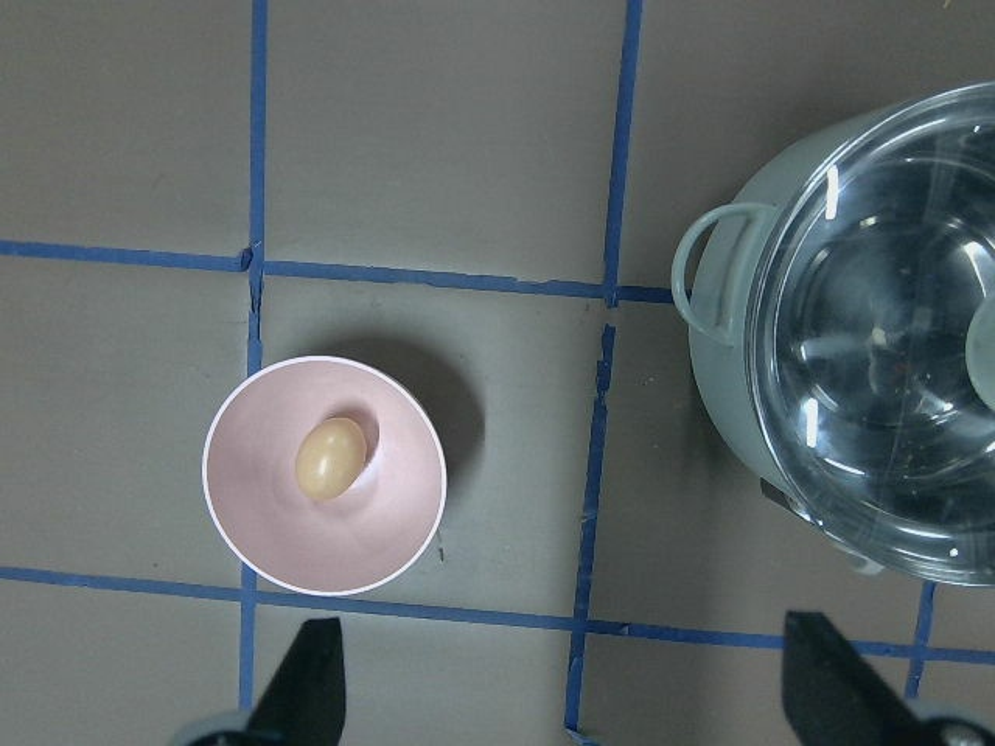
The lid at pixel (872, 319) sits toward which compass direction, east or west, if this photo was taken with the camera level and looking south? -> West.
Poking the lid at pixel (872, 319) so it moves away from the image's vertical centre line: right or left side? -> Left.
